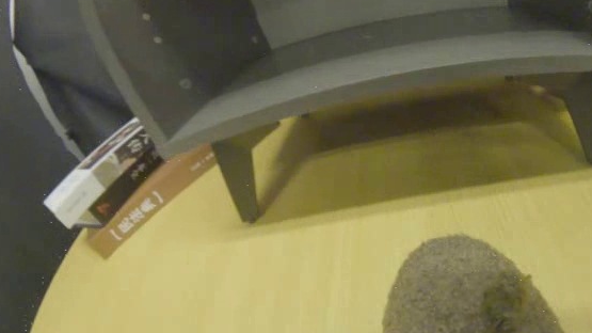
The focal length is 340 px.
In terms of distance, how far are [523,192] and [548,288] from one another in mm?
116

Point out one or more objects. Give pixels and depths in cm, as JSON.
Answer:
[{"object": "shoe cabinet", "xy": [385, 5], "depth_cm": 44.2}]

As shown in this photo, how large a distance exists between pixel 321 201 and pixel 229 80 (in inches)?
7.90

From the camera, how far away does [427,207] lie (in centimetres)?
28.0

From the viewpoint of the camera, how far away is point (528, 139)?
0.315 m

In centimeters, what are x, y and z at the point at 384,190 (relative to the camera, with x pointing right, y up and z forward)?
(8.6, -2.6, 32.6)

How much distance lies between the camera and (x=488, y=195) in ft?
0.860

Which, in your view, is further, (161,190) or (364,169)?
(161,190)

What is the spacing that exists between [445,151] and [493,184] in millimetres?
86

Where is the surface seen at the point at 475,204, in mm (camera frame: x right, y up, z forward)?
(150, -33, 260)

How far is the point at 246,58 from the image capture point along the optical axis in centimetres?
44.3

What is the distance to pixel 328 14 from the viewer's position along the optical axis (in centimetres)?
46.9

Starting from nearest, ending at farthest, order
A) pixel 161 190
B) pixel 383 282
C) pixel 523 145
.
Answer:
pixel 383 282, pixel 523 145, pixel 161 190

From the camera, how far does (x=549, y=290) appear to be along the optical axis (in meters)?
0.157

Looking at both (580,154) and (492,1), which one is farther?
(492,1)

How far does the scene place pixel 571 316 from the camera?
0.437 ft

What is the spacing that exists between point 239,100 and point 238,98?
11 mm

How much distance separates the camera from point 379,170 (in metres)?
0.363
